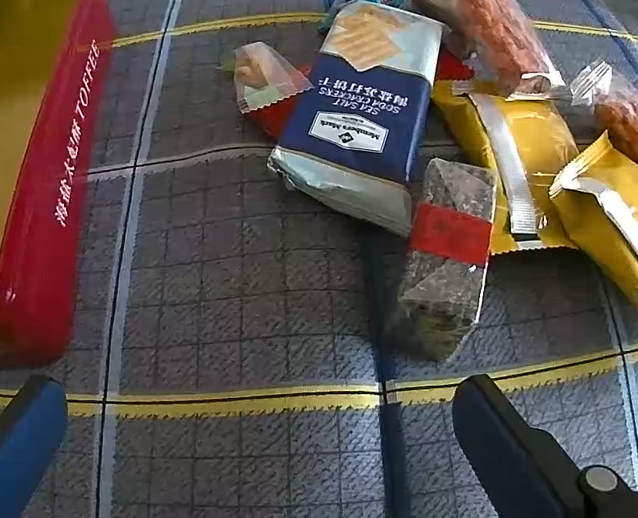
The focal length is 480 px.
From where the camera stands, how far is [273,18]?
260 millimetres

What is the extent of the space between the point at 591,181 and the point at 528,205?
31 mm

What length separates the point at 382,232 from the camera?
0.19 m

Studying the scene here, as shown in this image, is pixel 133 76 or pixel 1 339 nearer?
pixel 1 339

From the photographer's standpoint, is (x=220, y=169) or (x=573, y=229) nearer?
(x=573, y=229)

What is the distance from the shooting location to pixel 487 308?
174 mm

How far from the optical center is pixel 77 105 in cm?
19.2

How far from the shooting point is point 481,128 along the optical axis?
189mm

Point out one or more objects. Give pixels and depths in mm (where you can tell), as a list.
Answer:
- blue cracker pack (359, 112): 185 mm
- red toffee tin (55, 182): 164 mm
- small clear wrapped sweet (263, 78)
- red band (451, 232)

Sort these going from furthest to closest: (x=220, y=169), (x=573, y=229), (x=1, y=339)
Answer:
1. (x=220, y=169)
2. (x=573, y=229)
3. (x=1, y=339)

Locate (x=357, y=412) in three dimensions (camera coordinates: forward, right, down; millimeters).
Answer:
(154, 14, 51)

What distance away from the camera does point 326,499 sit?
0.456 feet

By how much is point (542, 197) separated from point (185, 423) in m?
0.16

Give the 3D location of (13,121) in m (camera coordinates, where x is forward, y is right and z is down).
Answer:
(0.223, -0.173, -0.079)

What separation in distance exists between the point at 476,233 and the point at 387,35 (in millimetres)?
114

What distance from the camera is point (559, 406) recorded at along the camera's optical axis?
155mm

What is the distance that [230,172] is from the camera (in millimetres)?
201

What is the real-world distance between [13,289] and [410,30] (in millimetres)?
203
